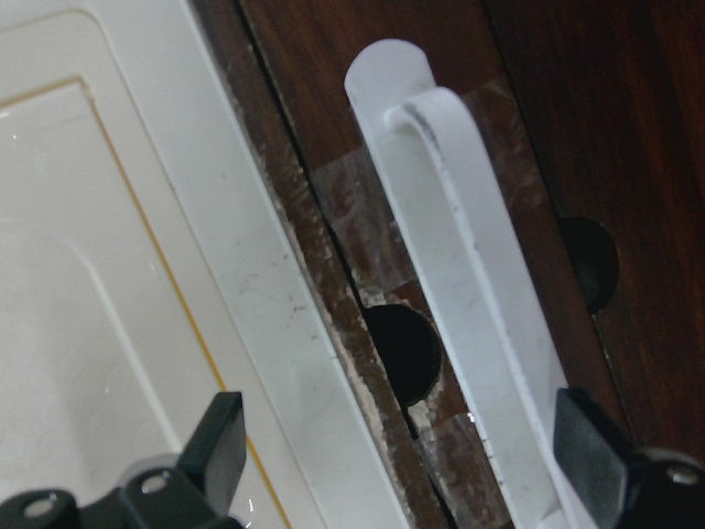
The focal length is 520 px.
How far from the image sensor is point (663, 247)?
0.20m

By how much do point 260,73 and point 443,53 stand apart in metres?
0.06

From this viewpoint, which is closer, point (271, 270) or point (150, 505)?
point (150, 505)

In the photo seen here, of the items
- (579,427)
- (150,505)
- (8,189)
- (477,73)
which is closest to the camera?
(150,505)

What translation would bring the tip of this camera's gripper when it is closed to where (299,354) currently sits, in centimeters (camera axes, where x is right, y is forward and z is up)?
(-3.3, 1.8, 0.7)

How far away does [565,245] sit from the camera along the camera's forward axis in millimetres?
190

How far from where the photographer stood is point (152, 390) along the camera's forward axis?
16.9 cm

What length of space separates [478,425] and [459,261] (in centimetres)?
6.0

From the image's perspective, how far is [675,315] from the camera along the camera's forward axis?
203 millimetres

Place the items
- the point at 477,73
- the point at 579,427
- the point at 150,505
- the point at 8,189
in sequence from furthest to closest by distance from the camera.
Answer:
the point at 477,73, the point at 8,189, the point at 579,427, the point at 150,505

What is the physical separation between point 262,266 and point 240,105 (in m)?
0.05

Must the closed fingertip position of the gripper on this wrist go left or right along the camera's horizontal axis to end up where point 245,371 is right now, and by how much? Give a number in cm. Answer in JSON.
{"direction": "left", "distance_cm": 5.1}

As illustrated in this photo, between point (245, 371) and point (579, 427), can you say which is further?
point (245, 371)

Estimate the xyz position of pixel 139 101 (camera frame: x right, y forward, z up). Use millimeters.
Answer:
(-69, 160, 50)

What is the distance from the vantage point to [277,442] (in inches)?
7.02

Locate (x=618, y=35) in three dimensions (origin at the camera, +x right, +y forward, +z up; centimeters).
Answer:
(9.5, 18.9, 8.4)

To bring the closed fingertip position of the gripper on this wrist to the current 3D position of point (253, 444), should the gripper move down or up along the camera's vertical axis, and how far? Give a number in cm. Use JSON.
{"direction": "down", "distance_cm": 2.4}

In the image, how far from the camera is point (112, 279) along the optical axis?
0.16 metres

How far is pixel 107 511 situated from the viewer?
0.315ft

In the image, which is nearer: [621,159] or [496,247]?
[496,247]

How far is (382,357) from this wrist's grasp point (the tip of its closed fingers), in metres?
0.02

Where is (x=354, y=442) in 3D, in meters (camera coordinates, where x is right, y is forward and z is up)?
(-0.003, 0.184, -0.064)

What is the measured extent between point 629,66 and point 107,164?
186 millimetres

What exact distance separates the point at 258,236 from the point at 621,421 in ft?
0.51

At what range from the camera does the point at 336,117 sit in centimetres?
16.8

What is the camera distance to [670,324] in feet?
0.66

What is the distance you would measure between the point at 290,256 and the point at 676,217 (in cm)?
15.0
